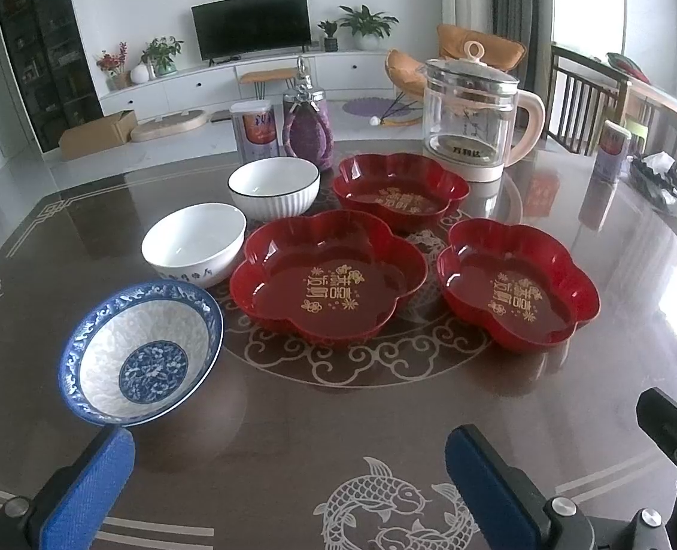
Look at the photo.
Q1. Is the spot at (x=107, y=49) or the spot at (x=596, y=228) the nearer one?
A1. the spot at (x=596, y=228)

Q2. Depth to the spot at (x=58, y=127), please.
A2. 2429 millimeters

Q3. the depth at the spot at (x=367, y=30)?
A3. 2443 millimeters

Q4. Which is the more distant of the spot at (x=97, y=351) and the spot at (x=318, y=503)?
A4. the spot at (x=97, y=351)

